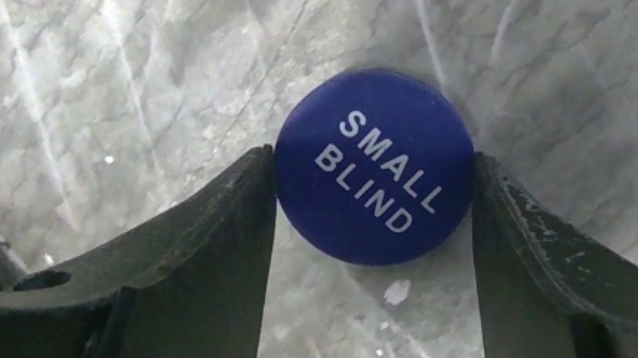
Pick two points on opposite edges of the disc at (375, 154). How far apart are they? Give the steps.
True size ~ 4.8 cm
Opposite edges: (375, 68), (375, 265)
Size in the image = 265 - 68 = 197 px
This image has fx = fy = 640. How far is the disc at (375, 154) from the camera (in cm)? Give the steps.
Distance from the camera = focal length * true size / size in the image = 640 * 4.8 / 197 = 15.6 cm
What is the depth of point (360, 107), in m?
0.147
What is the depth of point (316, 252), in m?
0.164
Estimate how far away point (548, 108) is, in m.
0.148
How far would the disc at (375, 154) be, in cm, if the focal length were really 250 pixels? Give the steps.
Distance from the camera = focal length * true size / size in the image = 250 * 4.8 / 197 = 6.1 cm
